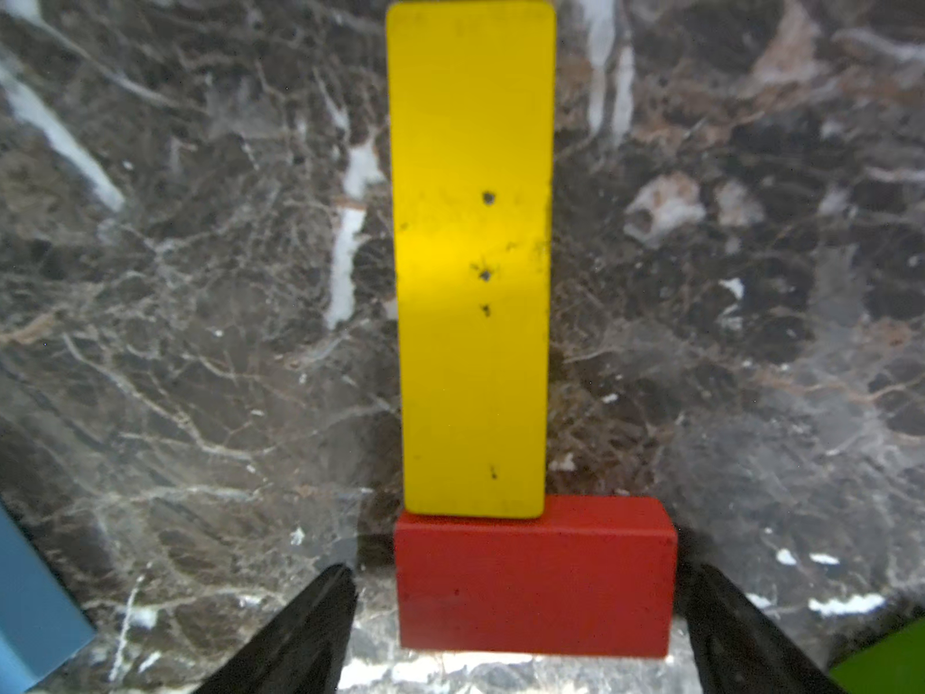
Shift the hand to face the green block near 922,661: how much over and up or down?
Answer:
right by 9.3 cm, then down by 1.2 cm
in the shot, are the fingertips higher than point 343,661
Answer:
yes
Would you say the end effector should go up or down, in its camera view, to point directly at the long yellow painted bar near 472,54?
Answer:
up
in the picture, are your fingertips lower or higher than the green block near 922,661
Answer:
higher
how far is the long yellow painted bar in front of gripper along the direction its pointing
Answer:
about 2.0 cm
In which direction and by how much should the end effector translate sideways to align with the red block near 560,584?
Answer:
right by 0.8 cm
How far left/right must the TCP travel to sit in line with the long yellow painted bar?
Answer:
left by 0.9 cm
